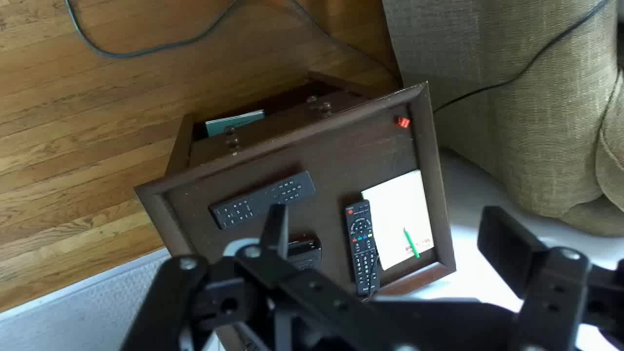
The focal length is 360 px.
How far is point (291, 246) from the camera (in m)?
0.672
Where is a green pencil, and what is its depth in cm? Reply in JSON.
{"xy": [408, 238], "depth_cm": 72.9}
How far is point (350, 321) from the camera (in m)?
0.079
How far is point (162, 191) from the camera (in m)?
0.567
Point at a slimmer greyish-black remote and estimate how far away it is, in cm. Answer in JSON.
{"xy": [356, 211], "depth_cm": 67.1}
